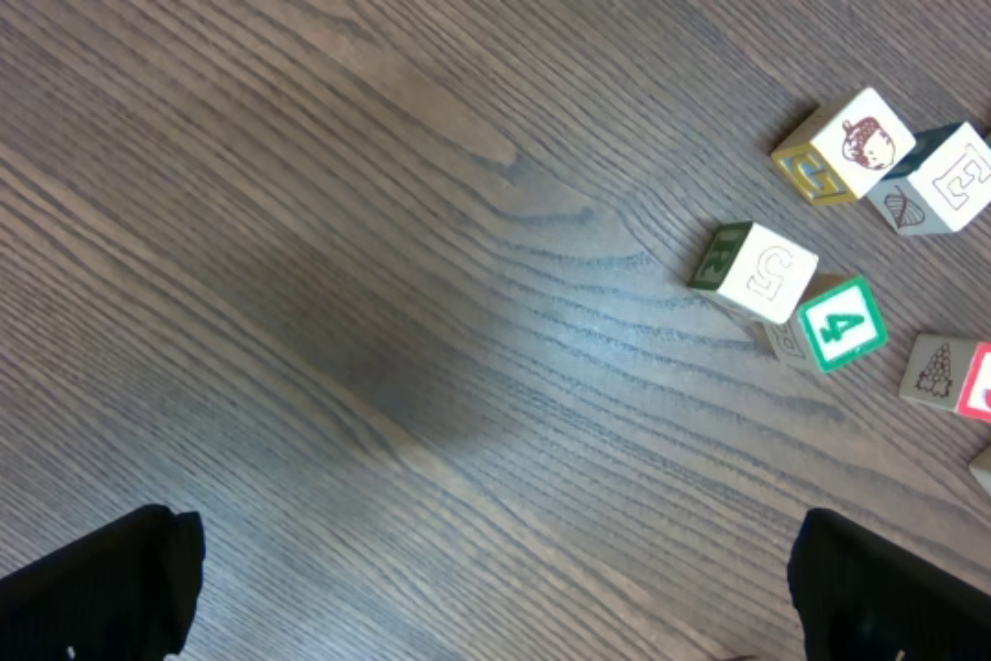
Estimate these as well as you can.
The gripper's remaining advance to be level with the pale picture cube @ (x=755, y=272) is 14 cm.
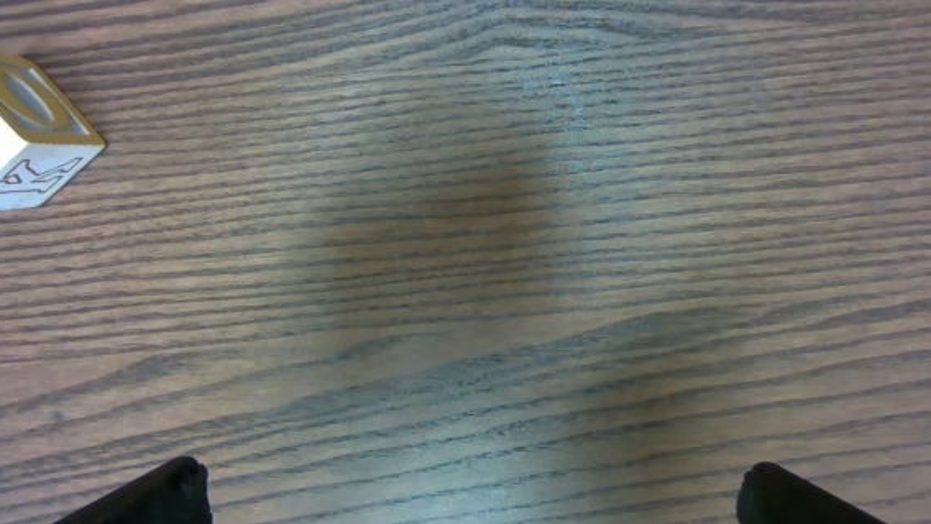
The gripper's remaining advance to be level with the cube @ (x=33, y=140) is 6 cm.
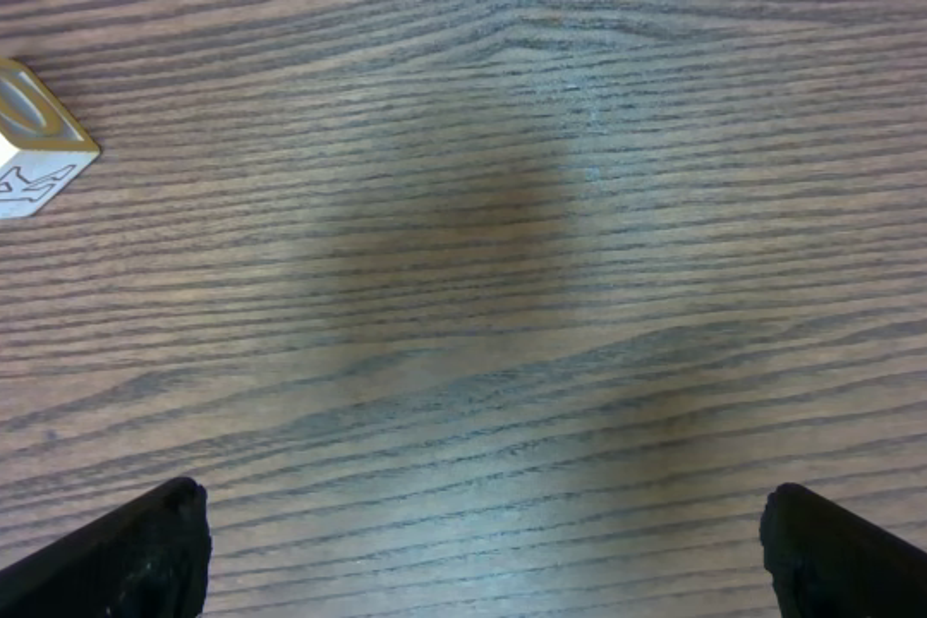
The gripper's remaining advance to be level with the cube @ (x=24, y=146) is 6 cm.
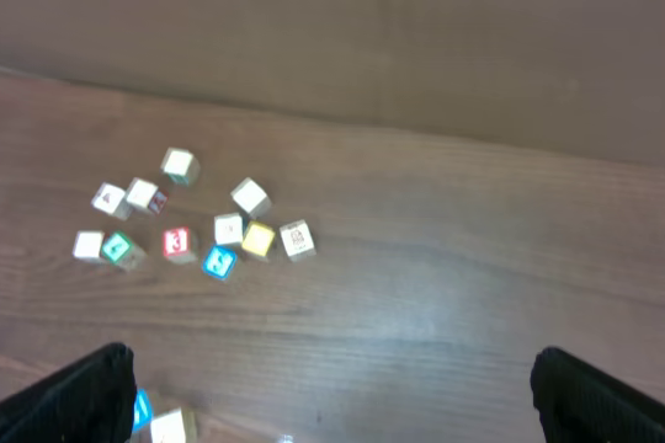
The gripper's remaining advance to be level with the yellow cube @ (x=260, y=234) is 33 cm.
